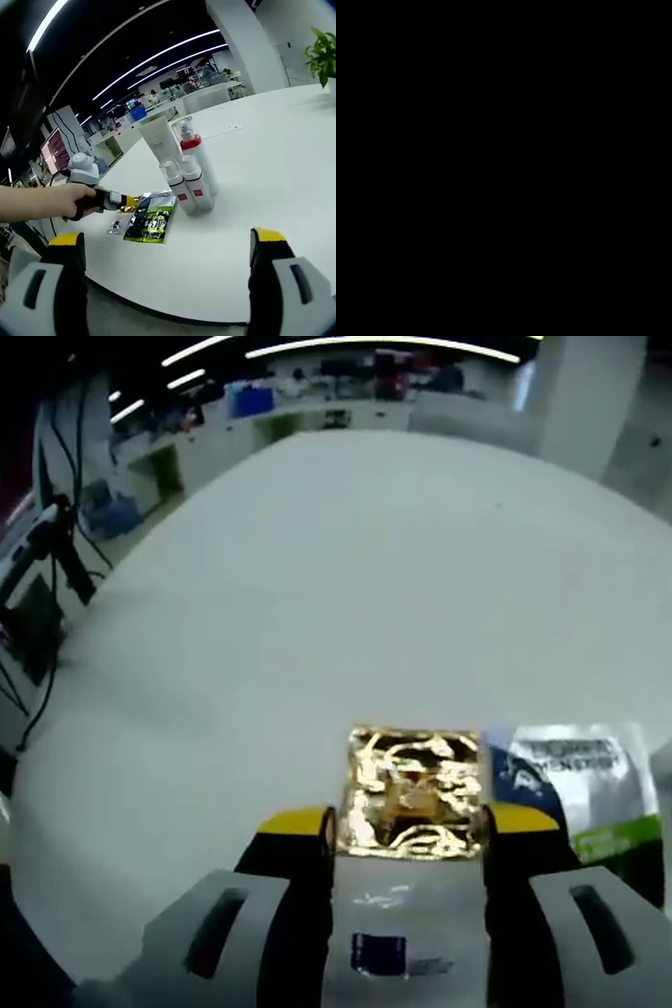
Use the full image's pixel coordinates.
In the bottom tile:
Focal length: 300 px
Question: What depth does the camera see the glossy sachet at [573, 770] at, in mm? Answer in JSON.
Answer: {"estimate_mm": 114}

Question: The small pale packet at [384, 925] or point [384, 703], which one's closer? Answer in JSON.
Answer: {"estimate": "small pale packet at [384, 925]"}

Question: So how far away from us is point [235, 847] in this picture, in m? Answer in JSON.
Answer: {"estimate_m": 0.12}

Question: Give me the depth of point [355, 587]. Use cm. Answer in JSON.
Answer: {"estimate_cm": 21}

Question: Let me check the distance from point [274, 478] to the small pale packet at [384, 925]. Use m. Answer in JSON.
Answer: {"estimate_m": 0.52}

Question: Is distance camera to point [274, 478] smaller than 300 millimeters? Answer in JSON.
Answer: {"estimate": false}

